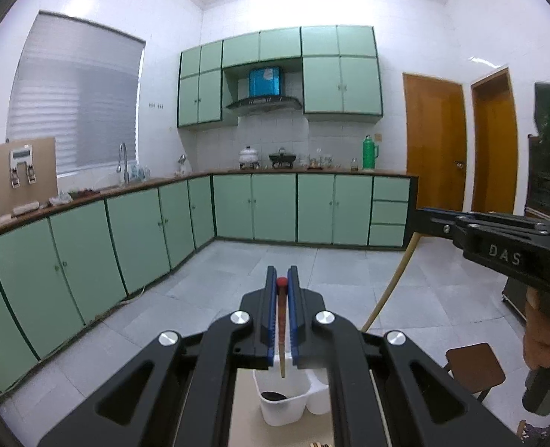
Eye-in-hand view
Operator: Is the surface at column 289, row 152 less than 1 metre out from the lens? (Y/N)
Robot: N
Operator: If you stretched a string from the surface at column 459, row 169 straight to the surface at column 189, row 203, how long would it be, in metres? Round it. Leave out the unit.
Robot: 3.13
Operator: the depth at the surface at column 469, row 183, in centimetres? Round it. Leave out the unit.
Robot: 208
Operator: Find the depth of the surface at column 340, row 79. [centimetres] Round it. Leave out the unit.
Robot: 186
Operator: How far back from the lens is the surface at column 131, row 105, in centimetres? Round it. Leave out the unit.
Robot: 173
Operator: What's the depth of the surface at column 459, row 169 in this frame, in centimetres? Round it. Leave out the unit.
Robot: 212
